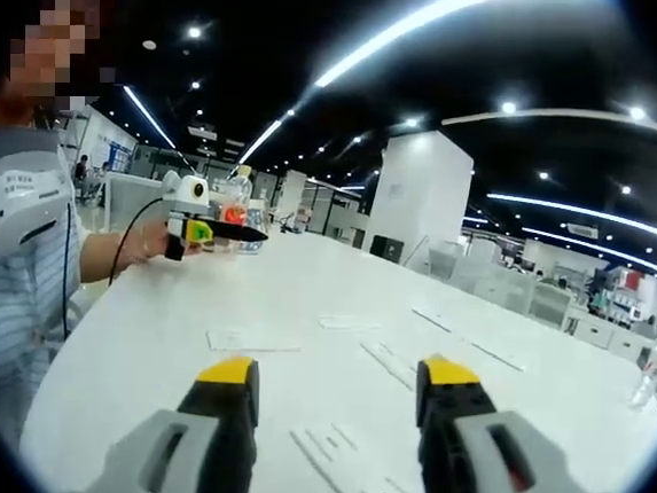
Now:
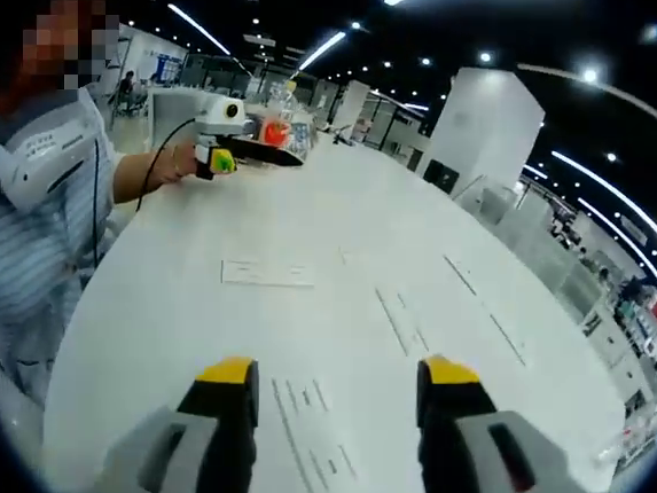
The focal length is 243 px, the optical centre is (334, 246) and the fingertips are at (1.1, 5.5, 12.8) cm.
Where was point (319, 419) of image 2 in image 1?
[352, 459]
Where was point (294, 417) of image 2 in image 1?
[326, 463]
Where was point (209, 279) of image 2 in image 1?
[195, 347]
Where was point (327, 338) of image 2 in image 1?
[330, 388]
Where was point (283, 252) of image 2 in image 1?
[264, 322]
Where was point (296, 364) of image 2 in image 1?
[305, 414]
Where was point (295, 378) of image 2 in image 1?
[313, 427]
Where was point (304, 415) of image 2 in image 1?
[337, 459]
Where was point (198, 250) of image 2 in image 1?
[178, 322]
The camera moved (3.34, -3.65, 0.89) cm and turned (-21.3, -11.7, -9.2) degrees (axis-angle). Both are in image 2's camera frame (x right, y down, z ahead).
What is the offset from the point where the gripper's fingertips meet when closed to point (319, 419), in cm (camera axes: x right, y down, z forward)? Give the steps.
Same point in image 1: (352, 459)
Lens distortion: too large to triangulate
Depth ≈ 15.2 cm
Right of the camera ≈ -1.2 cm
Down from the camera ≈ 13.3 cm
Offset = (right, down, depth) - fingertips = (-1.2, 13.3, 15.2) - (1.1, 5.5, 12.8) = (-2.3, 7.8, 2.4) cm
Between the fingers? no
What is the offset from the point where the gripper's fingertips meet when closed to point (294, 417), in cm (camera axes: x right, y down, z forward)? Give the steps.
Same point in image 1: (326, 463)
Lens distortion: too large to triangulate
Depth ≈ 14.7 cm
Right of the camera ≈ -3.1 cm
Down from the camera ≈ 12.8 cm
Offset = (right, down, depth) - fingertips = (-3.1, 12.8, 14.7) - (1.1, 5.5, 12.8) = (-4.2, 7.3, 1.9) cm
Between the fingers? no
